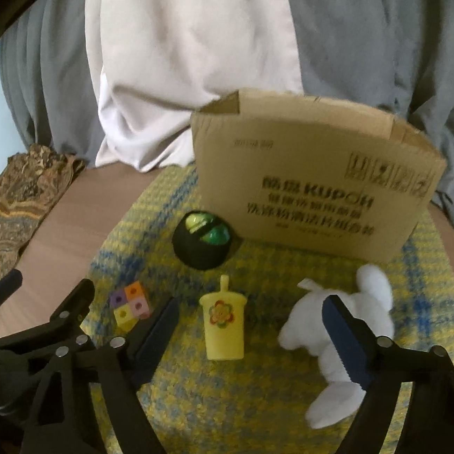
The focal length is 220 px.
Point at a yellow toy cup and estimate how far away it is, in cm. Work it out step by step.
Location: (224, 306)
Edge pixels: (203, 317), (243, 317)
Apparent size = 243 - 203 = 40 px
True size ≈ 3.4 cm
Depth = focal length · true size / apparent size = 220 · 3.4 / 40 = 18.7 cm
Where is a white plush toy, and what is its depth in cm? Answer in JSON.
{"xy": [304, 328], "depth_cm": 15.2}
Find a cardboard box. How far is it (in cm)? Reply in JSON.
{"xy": [337, 177], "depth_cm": 16.7}
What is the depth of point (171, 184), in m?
0.362
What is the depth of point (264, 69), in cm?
30.9
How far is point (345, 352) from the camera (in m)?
0.079
